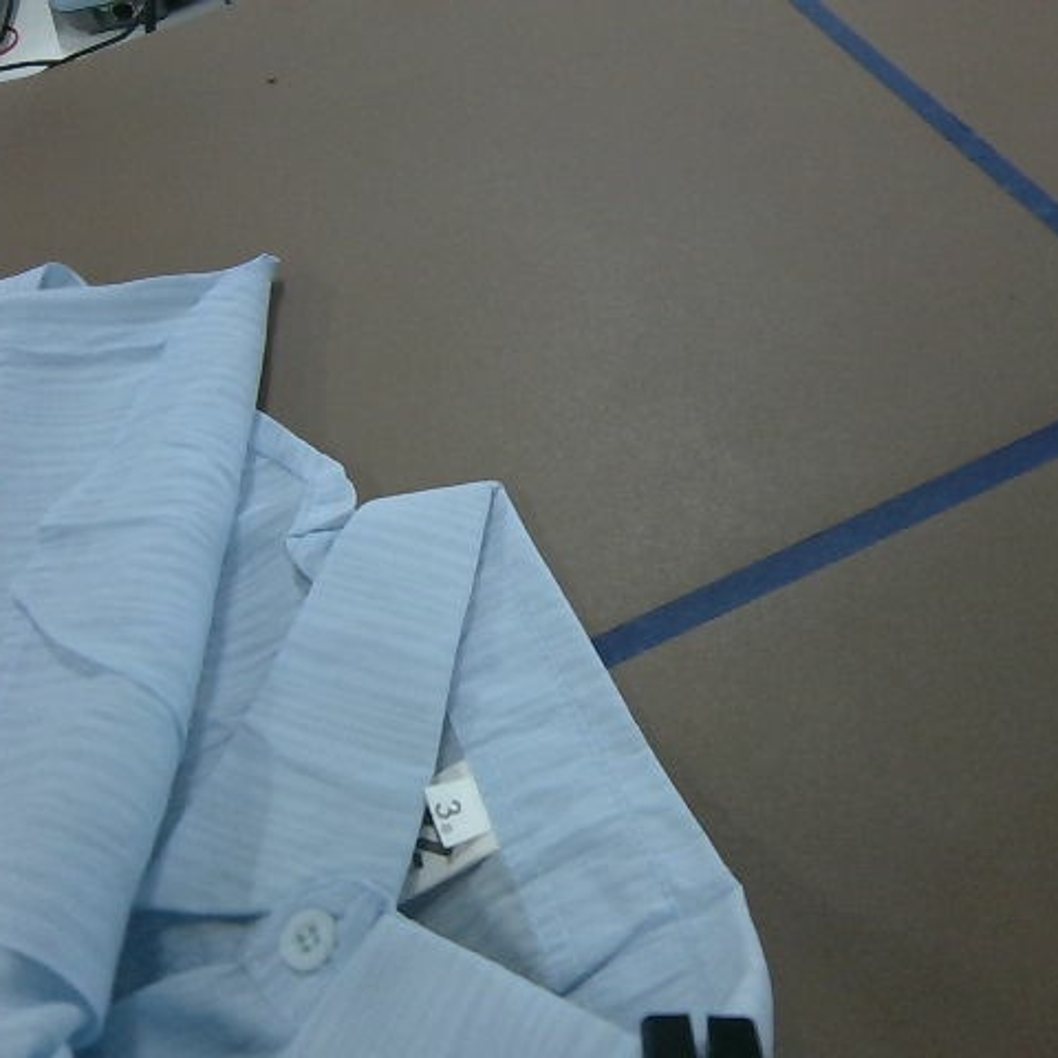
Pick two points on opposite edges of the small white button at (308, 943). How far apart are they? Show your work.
Physical size ≈ 1.3 cm
Edges: (308, 909), (308, 970)
Apparent size = 970 − 909 = 61 px
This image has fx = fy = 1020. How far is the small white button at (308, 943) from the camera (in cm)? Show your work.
Depth = focal length × physical size / apparent size = 1020 × 1.3 / 61 = 21.7 cm
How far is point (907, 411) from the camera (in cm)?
29.6
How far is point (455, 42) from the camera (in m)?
0.443
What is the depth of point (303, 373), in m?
0.337
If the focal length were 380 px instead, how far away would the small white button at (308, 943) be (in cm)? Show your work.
Depth = focal length × physical size / apparent size = 380 × 1.3 / 61 = 8.1 cm
